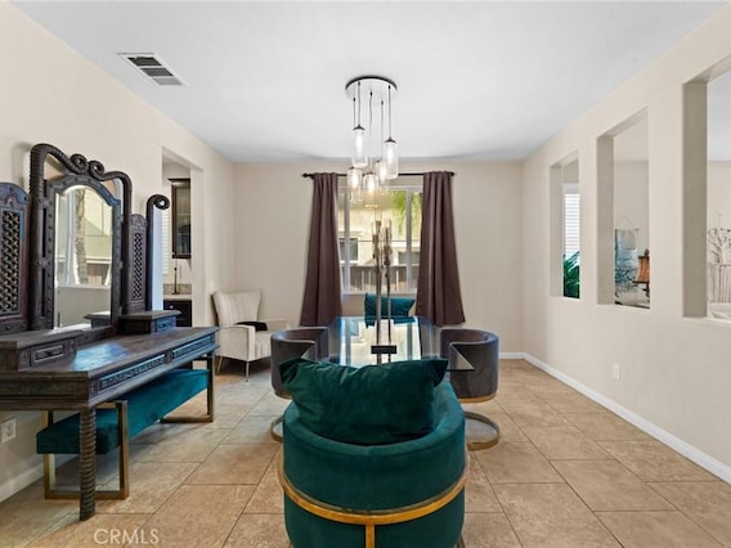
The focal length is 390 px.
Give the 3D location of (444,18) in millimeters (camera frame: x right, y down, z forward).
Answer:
(459, -1469, 2214)

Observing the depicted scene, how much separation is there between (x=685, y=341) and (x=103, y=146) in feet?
13.9

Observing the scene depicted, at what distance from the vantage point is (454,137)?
13.7 ft

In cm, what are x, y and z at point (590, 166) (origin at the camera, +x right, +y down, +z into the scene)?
(209, -100, 351)

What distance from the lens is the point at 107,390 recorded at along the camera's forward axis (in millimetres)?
2006

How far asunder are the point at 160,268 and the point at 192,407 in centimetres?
128

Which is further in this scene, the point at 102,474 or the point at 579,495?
the point at 102,474

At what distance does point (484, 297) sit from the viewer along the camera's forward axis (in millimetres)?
5148

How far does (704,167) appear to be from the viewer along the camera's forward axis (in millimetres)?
2413

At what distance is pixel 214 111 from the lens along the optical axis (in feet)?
11.8

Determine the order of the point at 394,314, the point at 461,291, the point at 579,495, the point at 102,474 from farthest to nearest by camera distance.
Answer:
1. the point at 461,291
2. the point at 394,314
3. the point at 102,474
4. the point at 579,495

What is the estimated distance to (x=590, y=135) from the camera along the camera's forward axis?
11.5 feet

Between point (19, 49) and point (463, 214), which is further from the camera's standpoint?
point (463, 214)

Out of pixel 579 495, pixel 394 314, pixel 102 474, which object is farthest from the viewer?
pixel 394 314

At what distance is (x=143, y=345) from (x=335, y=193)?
3144 mm

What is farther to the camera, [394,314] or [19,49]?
[394,314]

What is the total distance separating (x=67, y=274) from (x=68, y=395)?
94 cm

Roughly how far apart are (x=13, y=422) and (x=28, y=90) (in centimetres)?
186

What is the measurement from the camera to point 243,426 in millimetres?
3113

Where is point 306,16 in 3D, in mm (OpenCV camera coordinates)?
(-329, -1471, 2230)

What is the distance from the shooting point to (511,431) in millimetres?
2891

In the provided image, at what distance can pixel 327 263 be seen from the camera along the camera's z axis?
16.4 feet

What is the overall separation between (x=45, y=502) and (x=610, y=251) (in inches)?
171
